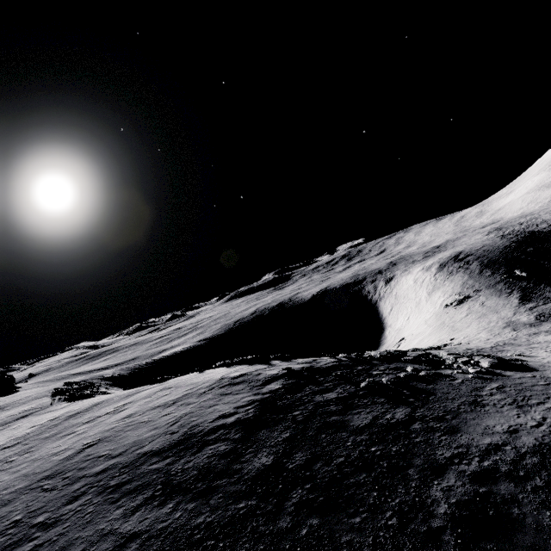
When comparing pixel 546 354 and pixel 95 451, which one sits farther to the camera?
pixel 546 354

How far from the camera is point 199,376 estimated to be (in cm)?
2311

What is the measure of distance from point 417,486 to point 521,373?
12209 millimetres

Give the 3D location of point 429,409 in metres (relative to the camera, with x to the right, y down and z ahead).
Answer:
(7.02, 6.12, 12.59)

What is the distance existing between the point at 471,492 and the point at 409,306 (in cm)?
6759

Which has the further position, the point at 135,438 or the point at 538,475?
the point at 135,438

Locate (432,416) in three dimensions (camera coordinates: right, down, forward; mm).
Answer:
(6817, 6107, 11953)

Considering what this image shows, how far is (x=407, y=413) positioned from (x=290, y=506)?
22.3 feet

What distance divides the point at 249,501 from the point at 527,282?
6043 cm

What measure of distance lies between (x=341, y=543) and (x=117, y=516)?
7513 mm

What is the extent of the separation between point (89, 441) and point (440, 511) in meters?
17.4

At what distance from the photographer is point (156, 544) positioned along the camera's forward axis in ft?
26.4

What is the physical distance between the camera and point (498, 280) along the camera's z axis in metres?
53.2

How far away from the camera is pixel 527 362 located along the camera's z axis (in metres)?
18.0

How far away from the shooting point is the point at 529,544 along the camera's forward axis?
21.1 ft

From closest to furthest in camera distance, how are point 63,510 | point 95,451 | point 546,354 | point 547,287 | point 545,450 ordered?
1. point 545,450
2. point 63,510
3. point 95,451
4. point 546,354
5. point 547,287

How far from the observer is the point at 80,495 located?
1093 centimetres

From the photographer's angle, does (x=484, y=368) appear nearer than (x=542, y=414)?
No

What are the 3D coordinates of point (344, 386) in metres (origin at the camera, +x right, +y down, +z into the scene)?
(4.10, 6.54, 16.28)

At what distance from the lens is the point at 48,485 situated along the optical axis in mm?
12234

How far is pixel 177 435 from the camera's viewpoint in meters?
13.5

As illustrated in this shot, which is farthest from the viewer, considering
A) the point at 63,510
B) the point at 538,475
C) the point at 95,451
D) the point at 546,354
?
the point at 546,354

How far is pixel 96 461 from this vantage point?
43.3 ft
